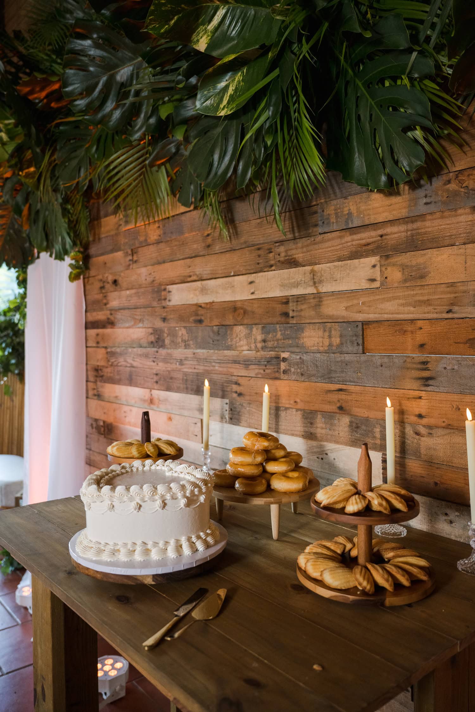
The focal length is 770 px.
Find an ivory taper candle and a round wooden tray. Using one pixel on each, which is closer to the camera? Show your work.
Ivory taper candle: pixel (390, 443), depth ≈ 189.8 cm
Round wooden tray: pixel (150, 570), depth ≈ 161.2 cm
Compare the depths: 161.2 < 189.8
Closer to the camera: round wooden tray
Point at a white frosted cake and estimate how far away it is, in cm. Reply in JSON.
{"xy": [146, 513], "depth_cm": 166.5}
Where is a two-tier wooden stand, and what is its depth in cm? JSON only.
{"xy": [367, 548], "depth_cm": 159.9}
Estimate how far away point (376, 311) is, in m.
2.084
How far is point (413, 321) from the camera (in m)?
1.994
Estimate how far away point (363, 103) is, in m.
1.880
